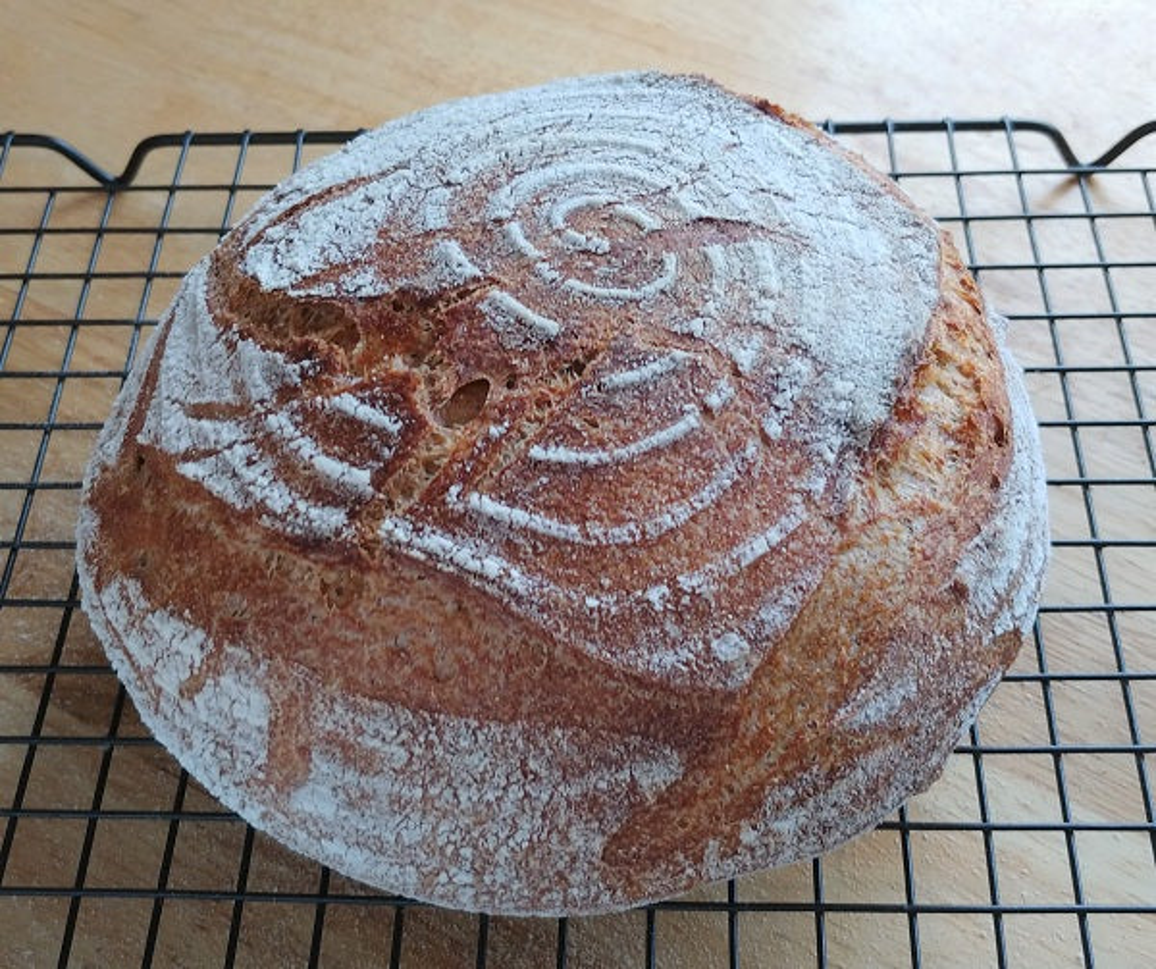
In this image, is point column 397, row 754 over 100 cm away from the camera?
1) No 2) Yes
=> 1
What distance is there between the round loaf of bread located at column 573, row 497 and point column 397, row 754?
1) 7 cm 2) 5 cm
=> 1
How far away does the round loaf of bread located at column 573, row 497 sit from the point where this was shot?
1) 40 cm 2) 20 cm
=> 1
